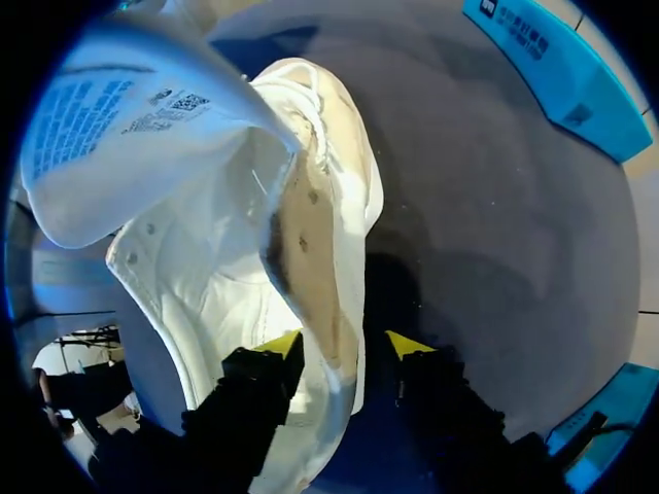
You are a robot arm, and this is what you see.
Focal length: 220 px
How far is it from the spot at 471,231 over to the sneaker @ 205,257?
21.8 centimeters

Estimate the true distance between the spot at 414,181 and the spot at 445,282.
8.0 centimeters

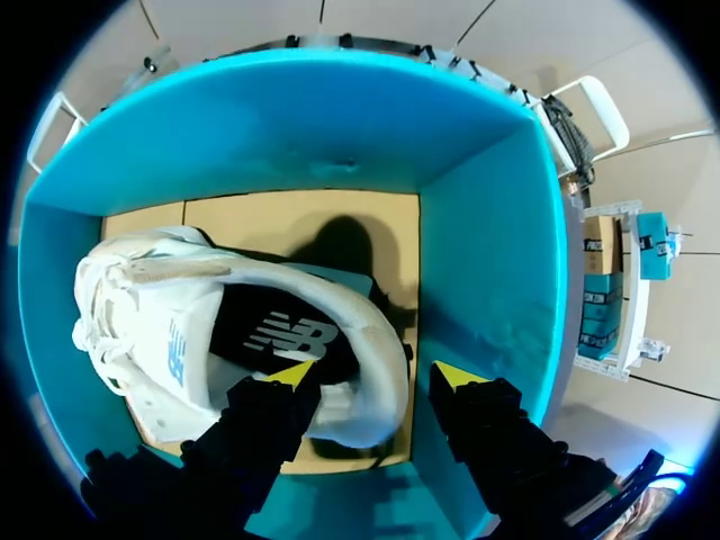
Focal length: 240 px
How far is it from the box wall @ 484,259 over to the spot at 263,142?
13.1 centimeters

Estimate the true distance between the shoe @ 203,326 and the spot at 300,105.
9.5 centimeters

